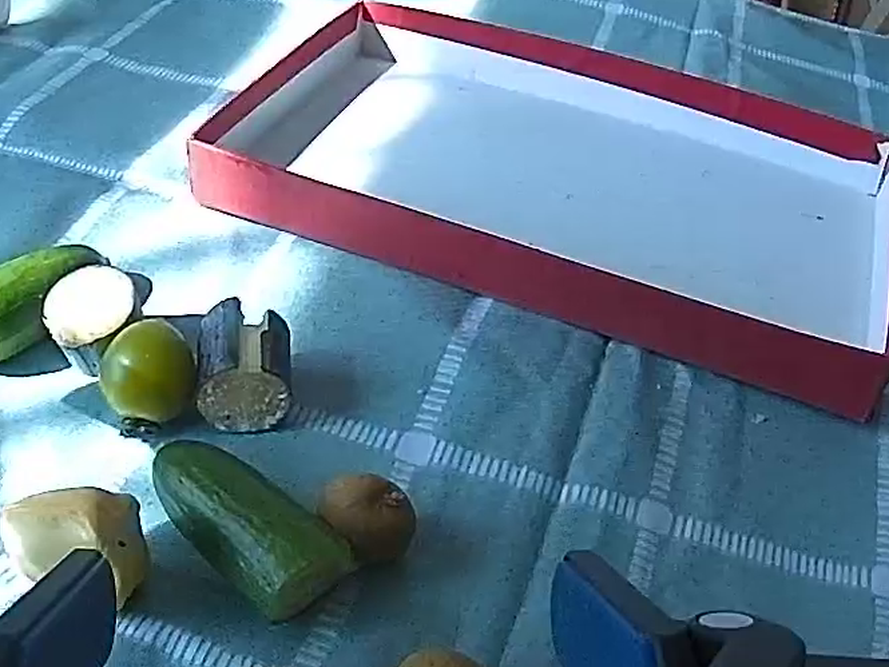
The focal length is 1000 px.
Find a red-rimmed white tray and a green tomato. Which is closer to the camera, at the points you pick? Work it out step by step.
Red-rimmed white tray: pixel (679, 215), depth ≈ 45.6 cm
Green tomato: pixel (145, 377), depth ≈ 34.2 cm
Comparison: 34.2 < 45.6
Closer to the camera: green tomato
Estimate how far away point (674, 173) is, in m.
0.481
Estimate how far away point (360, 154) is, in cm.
48.6
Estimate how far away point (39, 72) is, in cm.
54.8
